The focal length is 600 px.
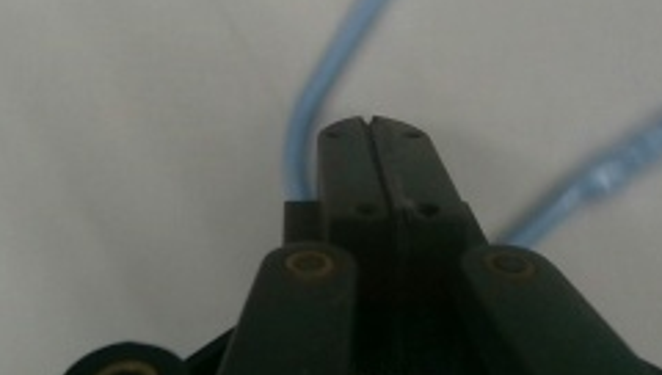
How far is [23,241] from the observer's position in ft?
0.42

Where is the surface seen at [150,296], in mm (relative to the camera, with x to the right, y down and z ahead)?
(-36, 22, 121)

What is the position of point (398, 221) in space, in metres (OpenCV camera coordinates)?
(0.008, 0.004, 0.075)

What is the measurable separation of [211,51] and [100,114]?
0.090 ft

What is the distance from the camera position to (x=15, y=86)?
12.8 centimetres

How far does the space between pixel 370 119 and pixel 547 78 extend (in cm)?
3.3

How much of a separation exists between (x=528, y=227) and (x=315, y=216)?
4.4 cm

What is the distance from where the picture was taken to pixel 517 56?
0.356 feet

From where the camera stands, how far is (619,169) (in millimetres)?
105

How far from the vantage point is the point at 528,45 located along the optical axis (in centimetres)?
10.8

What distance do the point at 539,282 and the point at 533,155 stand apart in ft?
0.15

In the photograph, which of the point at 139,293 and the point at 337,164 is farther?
the point at 139,293

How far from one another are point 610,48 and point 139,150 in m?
0.09

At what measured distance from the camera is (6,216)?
0.13 meters

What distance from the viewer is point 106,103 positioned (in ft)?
0.41

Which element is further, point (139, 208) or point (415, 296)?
point (139, 208)

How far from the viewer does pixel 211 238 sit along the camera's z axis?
119 millimetres

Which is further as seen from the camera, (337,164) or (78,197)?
(78,197)

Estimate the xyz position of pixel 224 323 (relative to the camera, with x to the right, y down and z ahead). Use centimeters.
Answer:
(-2.1, 2.6, 11.8)

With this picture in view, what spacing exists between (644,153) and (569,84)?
1.7 centimetres

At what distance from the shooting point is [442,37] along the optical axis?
0.11 metres
